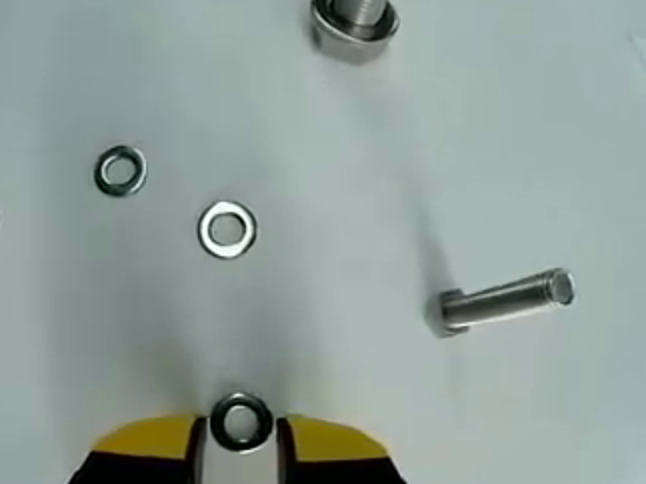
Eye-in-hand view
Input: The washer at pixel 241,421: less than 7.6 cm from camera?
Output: No
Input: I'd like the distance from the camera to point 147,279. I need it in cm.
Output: 12.4 cm
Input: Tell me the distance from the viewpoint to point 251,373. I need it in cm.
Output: 12.4 cm
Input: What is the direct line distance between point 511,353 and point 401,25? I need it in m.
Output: 0.144 m
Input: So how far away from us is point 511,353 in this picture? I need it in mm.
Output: 145 mm
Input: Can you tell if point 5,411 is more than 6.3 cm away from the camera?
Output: Yes
